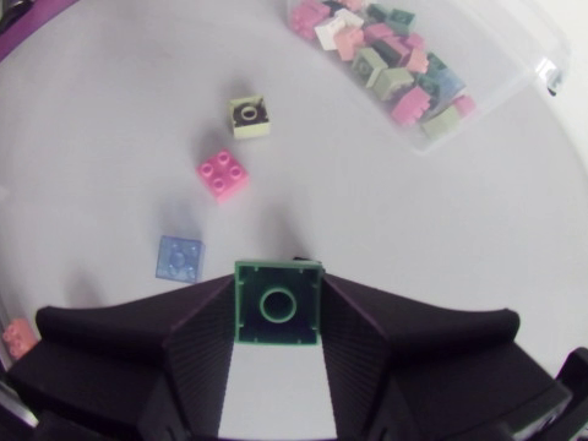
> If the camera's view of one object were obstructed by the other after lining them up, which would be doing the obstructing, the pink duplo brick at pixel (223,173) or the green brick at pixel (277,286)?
the green brick
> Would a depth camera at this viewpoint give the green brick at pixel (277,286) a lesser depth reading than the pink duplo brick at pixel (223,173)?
yes
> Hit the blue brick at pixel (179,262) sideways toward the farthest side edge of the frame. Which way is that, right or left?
right
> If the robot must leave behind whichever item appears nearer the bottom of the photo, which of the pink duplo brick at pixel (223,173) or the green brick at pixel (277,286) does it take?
the pink duplo brick
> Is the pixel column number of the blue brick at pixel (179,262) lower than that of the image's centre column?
yes
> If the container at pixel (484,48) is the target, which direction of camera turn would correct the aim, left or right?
right
